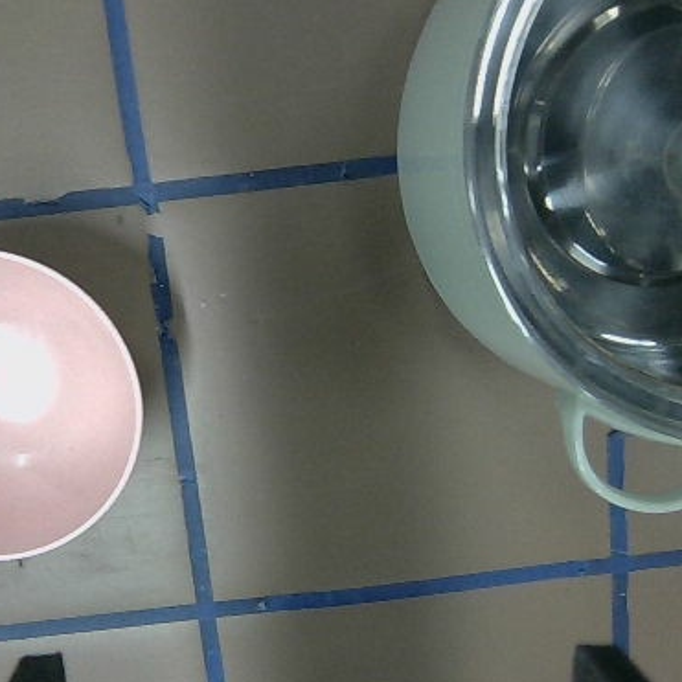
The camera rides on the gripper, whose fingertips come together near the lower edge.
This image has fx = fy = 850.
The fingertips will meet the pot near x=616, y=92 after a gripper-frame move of 16.0 cm right, 16.2 cm up and 25.4 cm forward.
